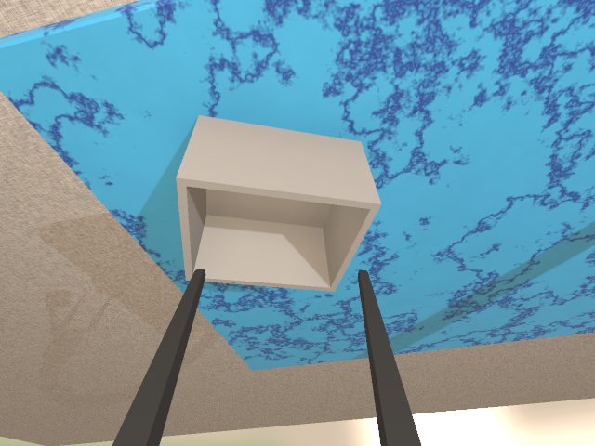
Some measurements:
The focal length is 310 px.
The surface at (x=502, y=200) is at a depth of 12.8 inches.
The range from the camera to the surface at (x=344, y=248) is 10.3 inches.
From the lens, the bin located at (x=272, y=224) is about 12.9 inches away.
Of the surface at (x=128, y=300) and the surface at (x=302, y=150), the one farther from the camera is the surface at (x=128, y=300).
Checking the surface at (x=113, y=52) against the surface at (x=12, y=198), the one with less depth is the surface at (x=113, y=52).
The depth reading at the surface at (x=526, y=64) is 8.9 inches.
